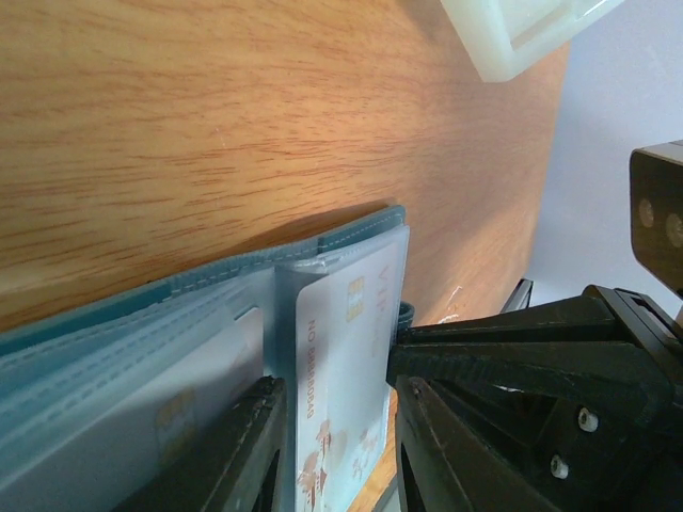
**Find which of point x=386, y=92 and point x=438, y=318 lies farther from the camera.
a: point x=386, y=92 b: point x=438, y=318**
b

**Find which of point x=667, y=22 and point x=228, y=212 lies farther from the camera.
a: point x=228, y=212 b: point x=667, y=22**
b

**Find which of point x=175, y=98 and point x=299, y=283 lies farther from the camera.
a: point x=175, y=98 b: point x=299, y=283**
b

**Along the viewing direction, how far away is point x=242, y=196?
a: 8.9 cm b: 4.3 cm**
a

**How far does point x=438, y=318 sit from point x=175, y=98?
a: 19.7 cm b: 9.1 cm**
a

